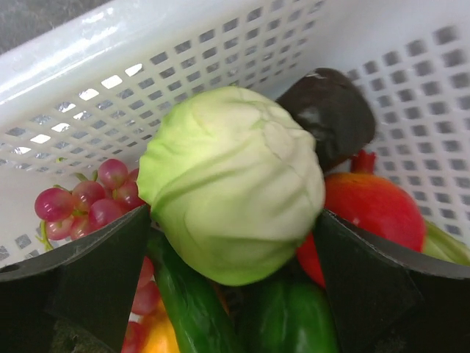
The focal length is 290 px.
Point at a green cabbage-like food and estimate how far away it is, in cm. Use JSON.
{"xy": [230, 179], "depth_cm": 11.0}
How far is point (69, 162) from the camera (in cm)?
15.8
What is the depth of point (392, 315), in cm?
7.6
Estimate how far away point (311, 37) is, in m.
0.147
